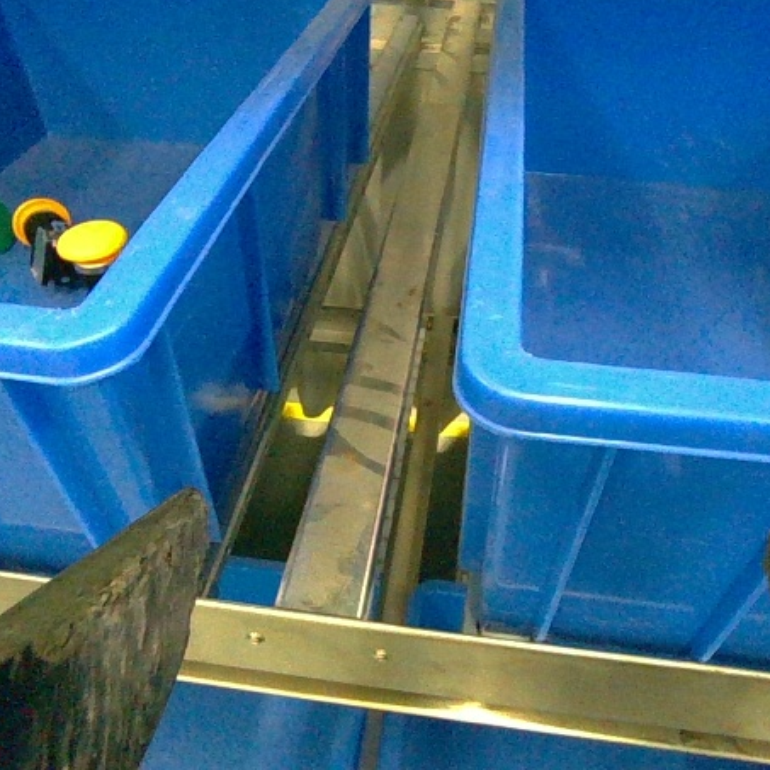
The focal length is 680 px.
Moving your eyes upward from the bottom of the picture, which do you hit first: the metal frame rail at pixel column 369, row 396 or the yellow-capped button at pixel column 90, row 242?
the metal frame rail
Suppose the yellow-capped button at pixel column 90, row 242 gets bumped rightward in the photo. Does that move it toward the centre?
yes
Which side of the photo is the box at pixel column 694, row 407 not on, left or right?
left
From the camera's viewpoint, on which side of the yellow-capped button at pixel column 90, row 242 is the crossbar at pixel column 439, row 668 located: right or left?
right
